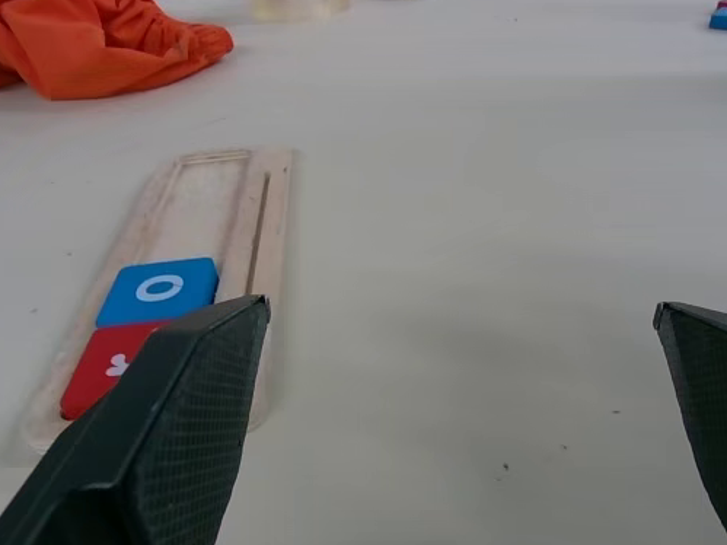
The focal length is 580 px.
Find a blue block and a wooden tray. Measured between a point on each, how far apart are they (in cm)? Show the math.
Blue block: at (159, 289), depth ~ 19.9 cm
Wooden tray: at (214, 204), depth ~ 25.6 cm
Offset across the image ~ 3.7 cm
Depth offset = 25.6 - 19.9 = 5.7 cm
Straight-line distance = sqrt(offset across the image**2 + depth offset**2) = sqrt(3.7**2 + 5.7**2) = 6.8 cm
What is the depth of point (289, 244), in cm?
22.5
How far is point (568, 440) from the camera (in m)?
0.140
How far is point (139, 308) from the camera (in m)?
0.191
